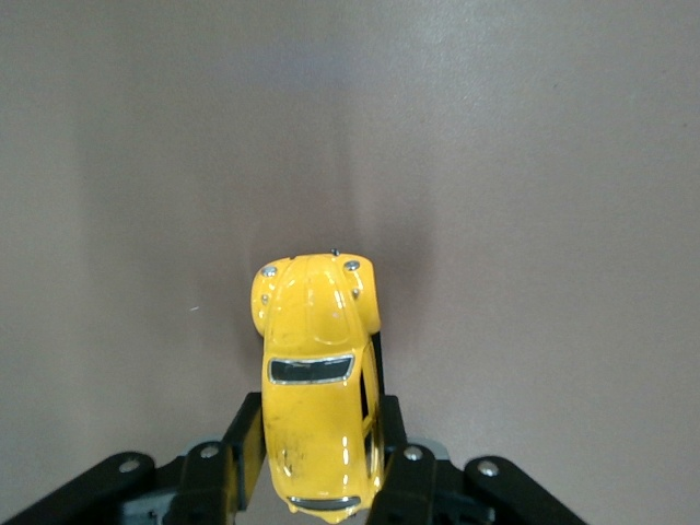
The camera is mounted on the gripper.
Estimate the camera's range to the car located at (318, 362). I need it in m. Roughly is fine. Format: JSON

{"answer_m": 0.14}

Estimate the camera's range to the point at (222, 415). I need it in m. Roughly is fine. Format: JSON

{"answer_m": 0.18}

Estimate the camera's range to the point at (335, 251). I need it in m. Roughly is fine. Format: JSON

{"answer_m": 0.17}

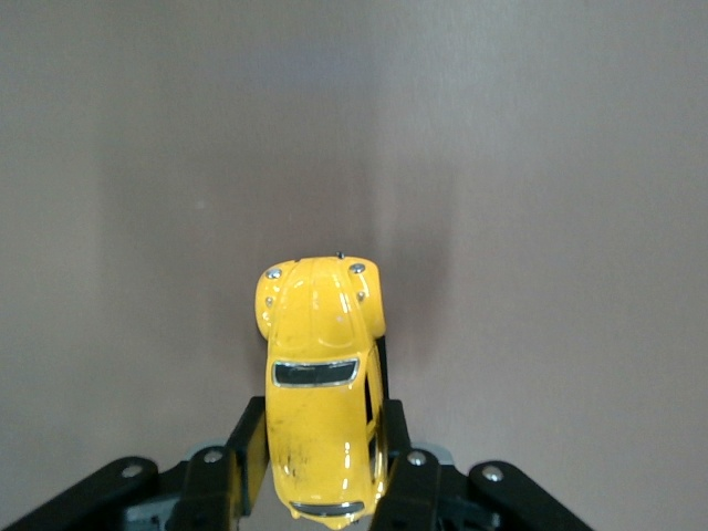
Estimate the camera's range to the car located at (322, 387). I need it in m. Roughly is fine. Format: JSON

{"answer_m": 0.13}

Estimate the camera's range to the point at (358, 435). I need it in m. Roughly is fine. Format: JSON

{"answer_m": 0.13}

Estimate the camera's range to the point at (339, 52). I need it in m. Roughly is fine. Format: JSON

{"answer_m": 0.17}

